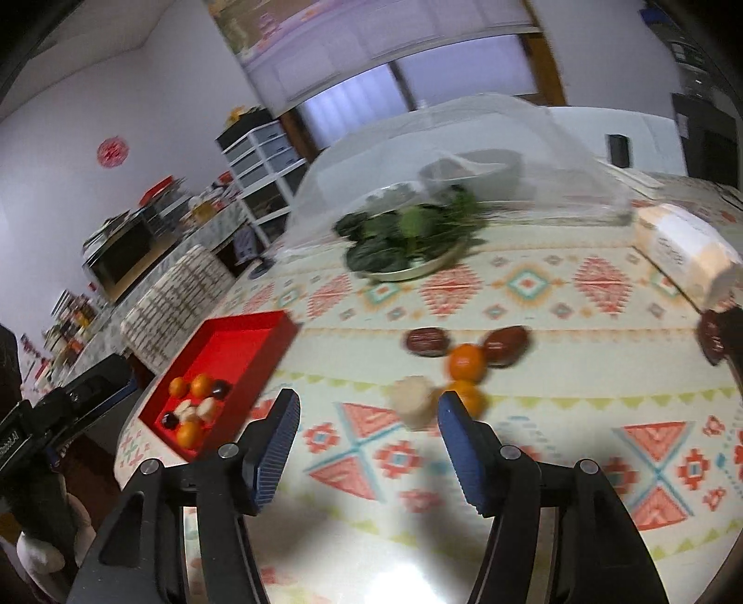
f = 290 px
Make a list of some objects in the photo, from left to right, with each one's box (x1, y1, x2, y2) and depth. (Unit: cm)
white chair: [121, 245, 235, 375], 67.1 cm
red tray: [139, 311, 298, 461], 40.2 cm
orange fruit: [169, 377, 189, 398], 37.1 cm
orange fruit: [176, 420, 203, 449], 27.3 cm
orange fruit: [190, 374, 213, 398], 33.9 cm
white mesh food cover: [278, 93, 630, 256], 30.7 cm
green leafy vegetable: [333, 212, 369, 241], 43.5 cm
green leafy vegetable: [345, 237, 407, 272], 36.2 cm
white plate: [359, 240, 467, 282], 34.7 cm
green leafy vegetable: [363, 211, 401, 240], 36.9 cm
green leafy vegetable: [400, 205, 440, 239], 34.9 cm
dark red date: [404, 327, 450, 357], 24.8 cm
green leafy vegetable: [420, 237, 458, 260], 33.6 cm
orange fruit: [441, 380, 487, 419], 18.7 cm
green leafy vegetable: [444, 186, 485, 235], 35.4 cm
orange fruit: [447, 343, 487, 383], 20.7 cm

